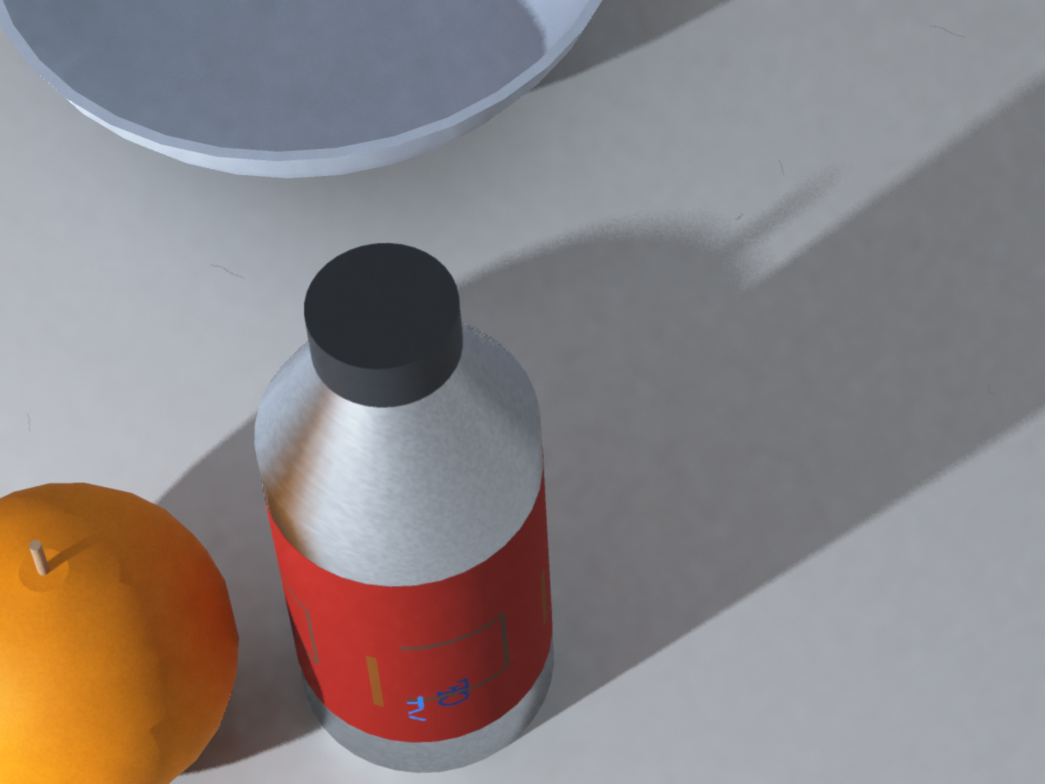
Operator: i need the depth for the spot at [93, 70]
Round it.
Robot: 75 centimeters
Operator: For the spot at [407, 233] and the bottle near [408, 517], which is farther from the camera?
Robot: the spot at [407, 233]
Operator: How far is the spot at [461, 119] from me, looking through this camera? Round it.
Robot: 70 centimeters
Operator: The spot at [419, 66] — depth? Round it.
Robot: 77 centimeters
Operator: Depth estimate for the spot at [94, 678], please. Round it.
Robot: 60 centimeters
Operator: Need depth of the spot at [360, 679] from the camera. Round it.
Robot: 62 centimeters
